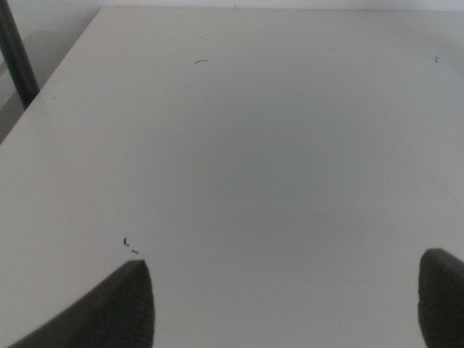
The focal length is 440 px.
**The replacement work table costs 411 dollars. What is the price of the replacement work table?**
411 dollars

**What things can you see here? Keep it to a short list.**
pale flat surface, two dark gripper fingers, dark post, small dark marks

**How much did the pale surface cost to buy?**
can't tell from the photo

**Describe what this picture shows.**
It shows a mostly bare, pale grey surface with a few small dark marks, with two blurry dark gripper fingers at the bottom and a dark post in the upper left.

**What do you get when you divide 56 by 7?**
Dividing 56 by 7 gives 8.

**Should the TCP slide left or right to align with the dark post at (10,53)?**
Left.

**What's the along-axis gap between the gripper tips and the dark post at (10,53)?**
11.1 inches.

